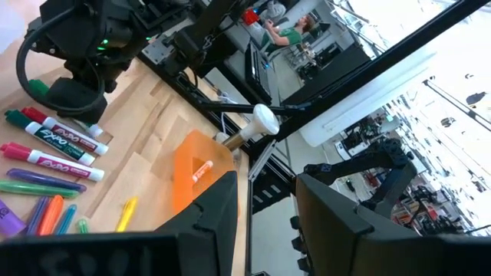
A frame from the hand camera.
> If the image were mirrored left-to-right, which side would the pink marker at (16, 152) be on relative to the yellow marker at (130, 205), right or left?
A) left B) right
B
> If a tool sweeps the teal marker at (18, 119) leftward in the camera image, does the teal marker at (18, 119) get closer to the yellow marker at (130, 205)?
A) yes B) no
B
